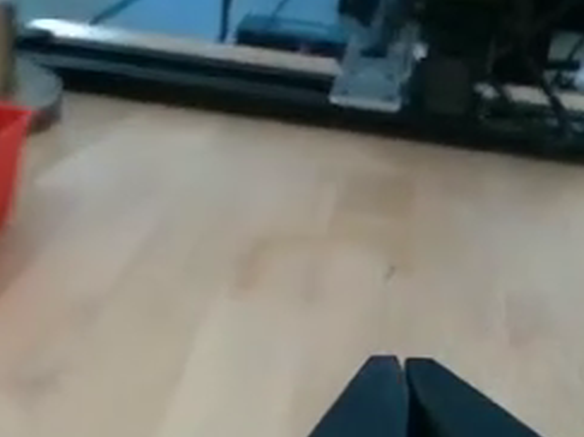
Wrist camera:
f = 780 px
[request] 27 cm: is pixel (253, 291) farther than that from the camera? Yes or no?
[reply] yes
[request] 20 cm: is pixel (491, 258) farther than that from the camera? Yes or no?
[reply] yes
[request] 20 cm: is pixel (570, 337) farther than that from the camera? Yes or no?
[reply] yes
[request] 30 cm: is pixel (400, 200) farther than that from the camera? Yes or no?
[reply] yes
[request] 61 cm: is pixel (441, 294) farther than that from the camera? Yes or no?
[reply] no
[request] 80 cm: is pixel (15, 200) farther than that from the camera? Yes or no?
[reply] no
